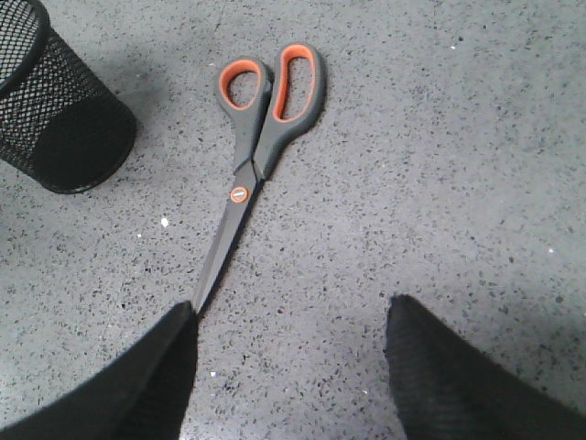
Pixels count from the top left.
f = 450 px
Question: When you look at this photo, can you tell me which of the two, the surface at 475,323 or the surface at 259,77, is positioned farther away from the camera that took it?
Answer: The surface at 259,77.

Question: From the camera, how far is the surface at 530,311, in cm?
Answer: 21.7 centimetres.

Question: Please identify which of the surface at 5,255 and the surface at 285,256 is nearest the camera.
Answer: The surface at 285,256.

Question: Distance of the surface at 475,323 relative to the surface at 104,118, in cm?
Answer: 25.5 centimetres.

Question: What is the distance between the camera and the surface at 231,158, in cm?
Answer: 29.7 centimetres.

Question: Where along the depth axis is the surface at 104,118, counting from the camera, in cm?
Answer: 29.7 centimetres.

Question: Please estimate how far the surface at 530,311 lies from the surface at 5,255. Answer in cm.
Answer: 32.0 centimetres.

